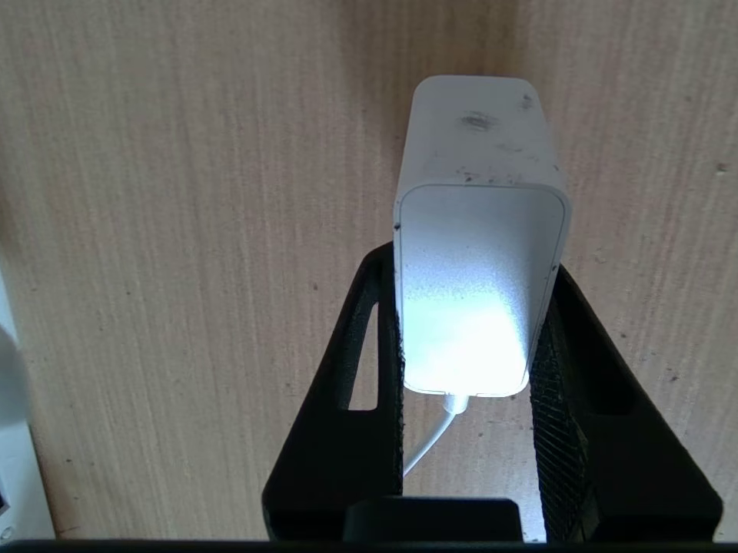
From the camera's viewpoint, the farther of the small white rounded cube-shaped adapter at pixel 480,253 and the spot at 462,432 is the spot at 462,432.
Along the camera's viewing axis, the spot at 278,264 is 0.158 m out.
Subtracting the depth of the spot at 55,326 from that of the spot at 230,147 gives -0.046 m.
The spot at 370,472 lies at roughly 0.072 m from the camera.
